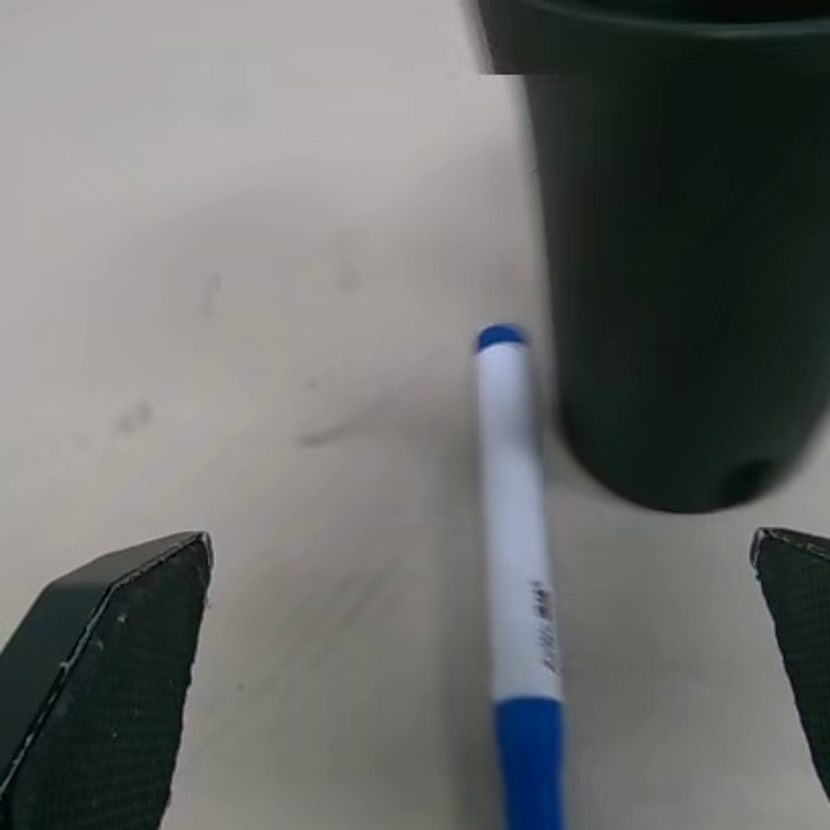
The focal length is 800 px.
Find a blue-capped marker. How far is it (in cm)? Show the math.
Position in the image: (520, 586)
Endpoints: (489, 606), (552, 602)
Apparent span = sqrt((552 - 489)**2 + (606 - 602)**2) = 63 px
Real span ~ 1.3 cm
Depth = focal length * real span / apparent span = 800 * 1.3 / 63 = 16.5 cm
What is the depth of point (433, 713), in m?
0.165
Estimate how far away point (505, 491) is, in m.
0.177
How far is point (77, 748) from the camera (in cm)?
6.5
